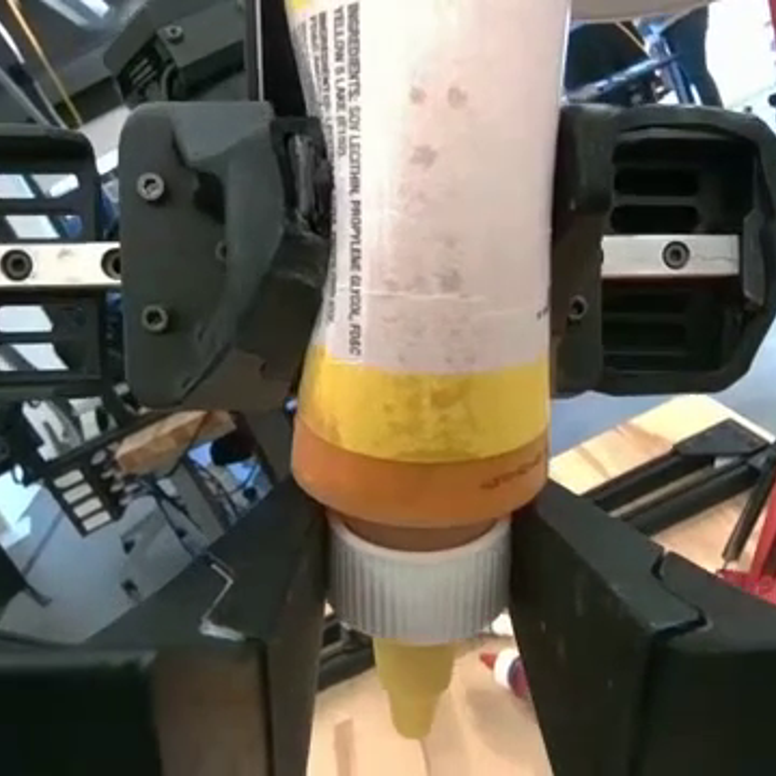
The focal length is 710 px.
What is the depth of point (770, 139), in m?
0.154
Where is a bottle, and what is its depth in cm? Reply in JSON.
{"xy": [421, 419], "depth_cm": 8.0}
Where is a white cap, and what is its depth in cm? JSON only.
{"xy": [412, 596], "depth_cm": 9.0}
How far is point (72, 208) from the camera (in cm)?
15.2
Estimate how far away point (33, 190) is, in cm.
15.5
